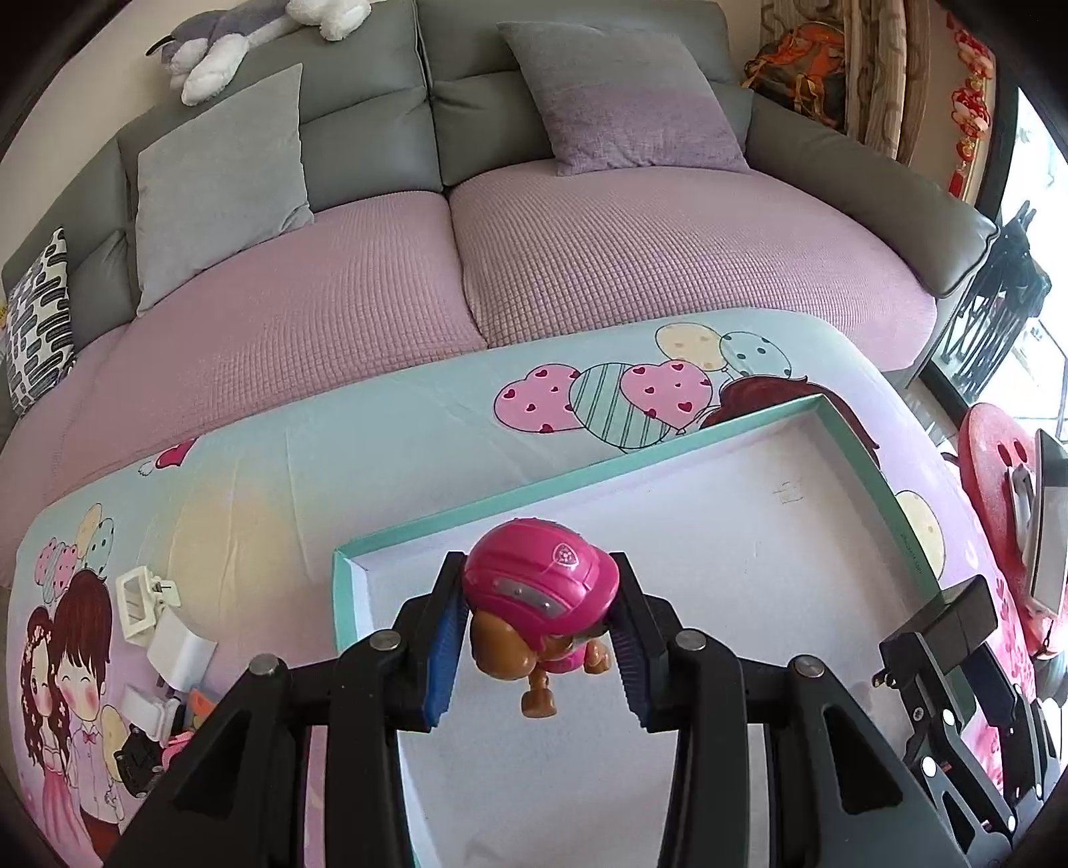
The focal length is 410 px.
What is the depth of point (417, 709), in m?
0.062
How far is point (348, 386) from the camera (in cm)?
29.5
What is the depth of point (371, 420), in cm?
26.7
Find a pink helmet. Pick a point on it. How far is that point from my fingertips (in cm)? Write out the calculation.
Where the fingertips would meet: pixel (531, 566), depth ≈ 13.1 cm
Pink helmet: pixel (532, 573), depth ≈ 9.1 cm
Ahead = object depth − fingertip depth = 9.1 − 13.1 = -4.0 cm
Right of the fingertips ≈ 0.0 cm
Down from the fingertips ≈ -0.9 cm
Straight-line distance = √(ahead² + right² + down²) = √((-4.0)² + 0.0² + (-0.9)²) = 4.1 cm
